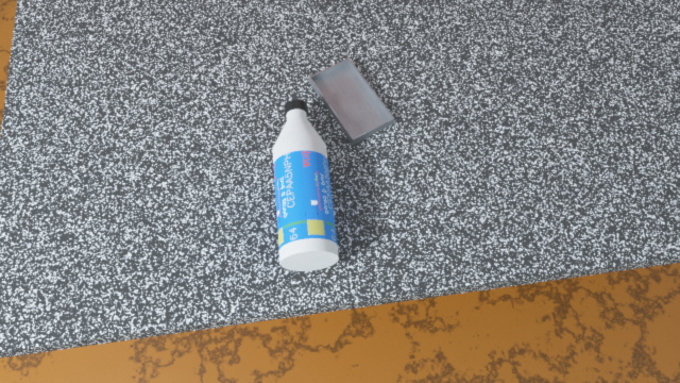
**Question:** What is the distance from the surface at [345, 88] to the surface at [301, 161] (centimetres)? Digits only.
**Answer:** 17

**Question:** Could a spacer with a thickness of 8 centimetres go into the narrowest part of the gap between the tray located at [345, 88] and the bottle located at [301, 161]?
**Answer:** No

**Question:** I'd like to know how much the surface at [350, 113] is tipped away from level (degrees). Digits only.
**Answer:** 0

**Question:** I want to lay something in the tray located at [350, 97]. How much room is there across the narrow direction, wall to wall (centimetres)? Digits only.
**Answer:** 6

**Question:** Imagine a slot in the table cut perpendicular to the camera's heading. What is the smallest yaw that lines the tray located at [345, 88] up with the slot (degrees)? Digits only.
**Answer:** 59

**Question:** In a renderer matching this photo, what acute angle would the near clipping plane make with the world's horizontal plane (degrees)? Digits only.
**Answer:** 26

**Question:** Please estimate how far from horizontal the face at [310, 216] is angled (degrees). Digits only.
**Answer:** 11

